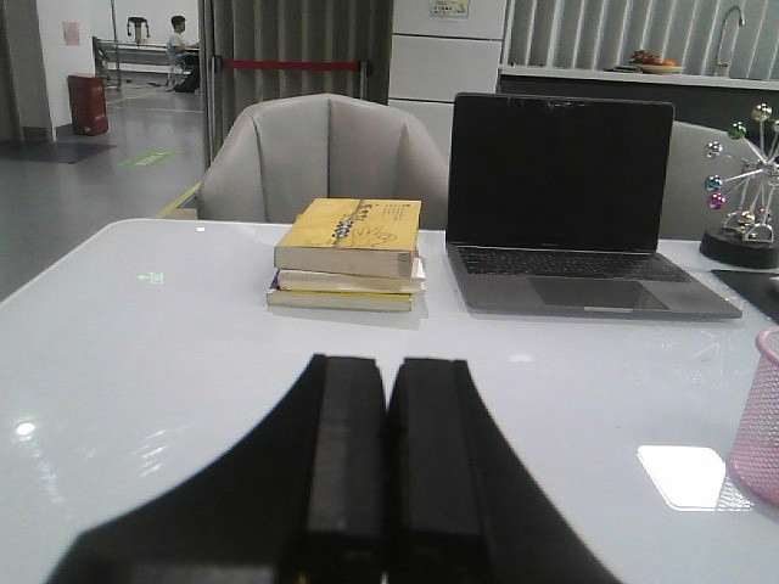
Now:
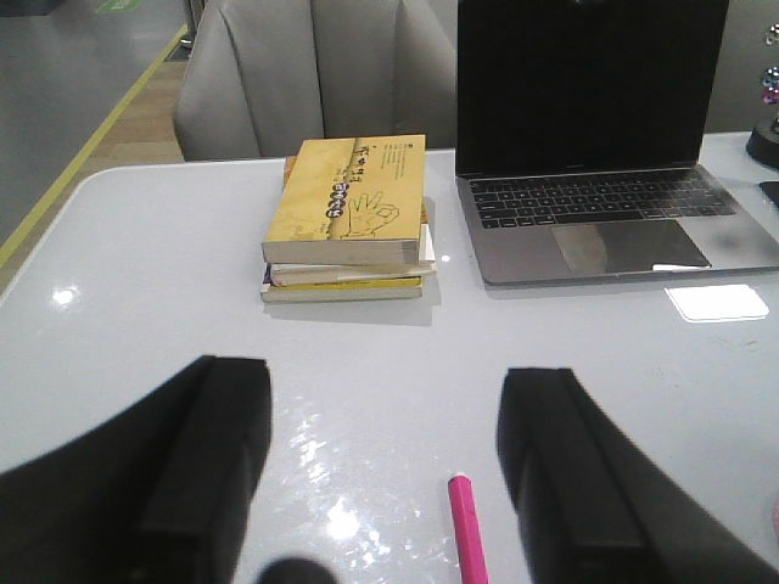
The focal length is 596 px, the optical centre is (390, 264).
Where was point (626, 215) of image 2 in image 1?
[594, 275]
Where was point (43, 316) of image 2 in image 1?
[62, 300]
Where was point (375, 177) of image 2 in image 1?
[377, 219]
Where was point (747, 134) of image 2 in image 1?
[699, 241]
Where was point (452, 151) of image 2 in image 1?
[442, 231]
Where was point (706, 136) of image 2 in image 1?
[663, 240]
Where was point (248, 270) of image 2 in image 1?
[255, 286]
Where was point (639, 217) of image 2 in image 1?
[605, 277]
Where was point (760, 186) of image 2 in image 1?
[712, 272]
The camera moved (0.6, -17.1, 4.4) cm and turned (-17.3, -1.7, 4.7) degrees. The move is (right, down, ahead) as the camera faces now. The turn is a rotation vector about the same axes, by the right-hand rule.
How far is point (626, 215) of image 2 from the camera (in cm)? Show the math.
Match in image 1: (594, 275)
Lens distortion: small
Corrected for the turn = (594, 275) rotated by (17.3, 1.7, -4.7) degrees = (617, 71)
Disparity in y = 71 - 215 = -144 px
Pixels from centre = 71 - 264 = -193 px
Depth = (focal length × move down - pixels from centre × move ahead) / disparity = (596 × (-17.1) - (-193) × 4.4) / (-144) = (-10191.6 - (-849.2)) / (-144) = -9342.4 / (-144) = 64.9 cm
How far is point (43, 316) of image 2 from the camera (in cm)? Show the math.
Match in image 1: (62, 300)
Lens distortion: small
Corrected for the turn = (62, 300) rotated by (17.3, 1.7, -4.7) degrees = (75, 145)
Disparity in y = 145 - 316 = -171 px
Pixels from centre = 145 - 264 = -119 px
Depth = (focal length × move down - pixels from centre × move ahead) / disparity = (596 × (-17.1) - (-119) × 4.4) / (-171) = (-10191.6 - (-523.6)) / (-171) = -9668 / (-171) = 56.5 cm
